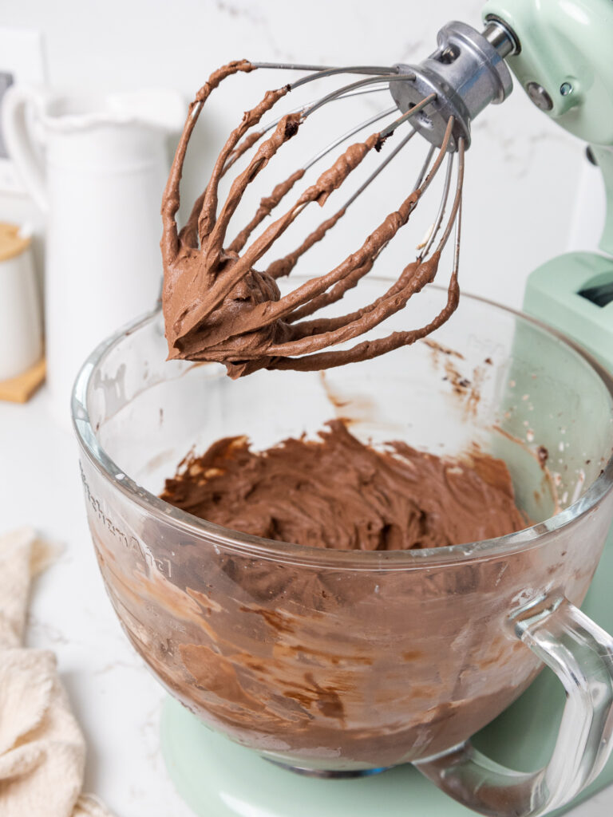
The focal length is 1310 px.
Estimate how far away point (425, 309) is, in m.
0.684
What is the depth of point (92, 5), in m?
0.863
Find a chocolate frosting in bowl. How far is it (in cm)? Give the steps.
Pixel: (348, 494)
Edge pixels: (167, 481), (515, 506)
Apparent size = √((515 - 167)² + (506 - 481)²) = 349 px
Physical size ≈ 19.0 cm
Depth = focal length × physical size / apparent size = 1310 × 19.0 / 349 = 71.3 cm
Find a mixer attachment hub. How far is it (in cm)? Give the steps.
Pixel: (456, 79)
Edge pixels: (414, 127), (504, 27)
Apparent size = √((504 - 414)² + (127 - 27)²) = 135 px
Physical size ≈ 5.1 cm
Depth = focal length × physical size / apparent size = 1310 × 5.1 / 135 = 49.5 cm
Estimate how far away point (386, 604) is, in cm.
50.2
